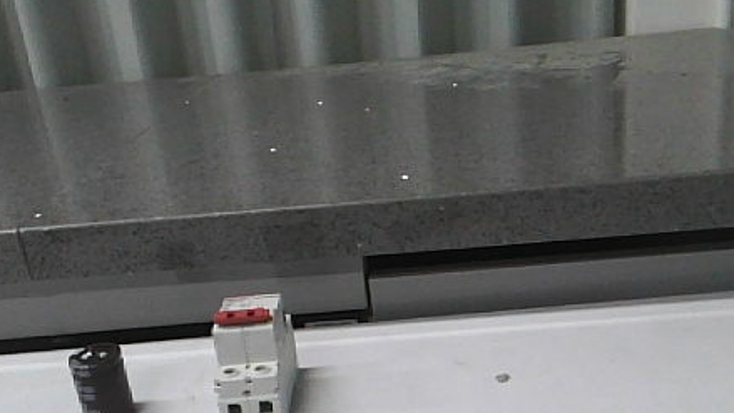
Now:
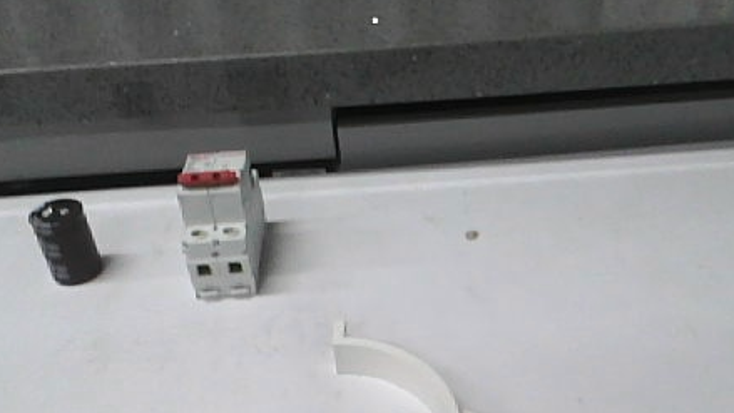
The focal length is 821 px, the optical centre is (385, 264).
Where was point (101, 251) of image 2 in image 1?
[135, 397]
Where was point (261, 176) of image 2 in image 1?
[294, 324]
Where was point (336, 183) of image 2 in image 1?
[368, 331]
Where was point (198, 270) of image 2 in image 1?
[228, 409]
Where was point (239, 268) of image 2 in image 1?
[270, 407]
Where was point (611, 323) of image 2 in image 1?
out of view
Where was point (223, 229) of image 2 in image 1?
[255, 367]
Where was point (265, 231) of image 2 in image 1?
[296, 376]
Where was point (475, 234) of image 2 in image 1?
[506, 377]
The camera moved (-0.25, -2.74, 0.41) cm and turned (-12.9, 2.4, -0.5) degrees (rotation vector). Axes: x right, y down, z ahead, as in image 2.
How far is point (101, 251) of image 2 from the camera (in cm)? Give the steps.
Same point in image 1: (135, 397)
Lens distortion: small
Corrected for the turn = (135, 397) rotated by (12.9, -2.4, 0.5) degrees = (99, 209)
Disparity in y = 209 − 251 = -42 px
Pixels from centre = 209 − 264 = -55 px
Depth = (focal length × move down − pixels from centre × move ahead) / disparity = (821 × (-2.74) − (-55) × 0.41) / (-42) = (-2249.54 − (-22.55)) / (-42) = -2226.99 / (-42) = 53.0 cm
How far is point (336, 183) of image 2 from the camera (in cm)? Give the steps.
Same point in image 1: (368, 331)
Lens distortion: small
Corrected for the turn = (368, 331) rotated by (12.9, -2.4, 0.5) degrees = (333, 145)
Disparity in y = 145 − 183 = -38 px
Pixels from centre = 145 − 264 = -119 px
Depth = (focal length × move down − pixels from centre × move ahead) / disparity = (821 × (-2.74) − (-119) × 0.41) / (-38) = (-2249.54 − (-48.79)) / (-38) = -2200.75 / (-38) = 57.9 cm
